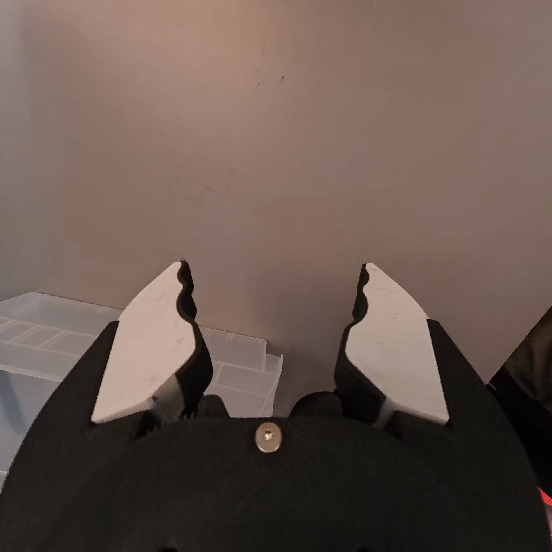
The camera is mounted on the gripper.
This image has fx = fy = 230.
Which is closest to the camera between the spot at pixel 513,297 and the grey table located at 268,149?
From the camera's viewpoint, the closer of the spot at pixel 513,297 and the grey table located at 268,149 is the grey table located at 268,149.
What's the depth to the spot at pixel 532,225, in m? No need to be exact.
From where the picture was taken, the spot at pixel 532,225 is about 0.19 m away.
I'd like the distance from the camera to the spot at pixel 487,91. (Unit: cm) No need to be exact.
The distance between the lens and the spot at pixel 487,91 is 16 cm.
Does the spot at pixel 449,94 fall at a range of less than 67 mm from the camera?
no
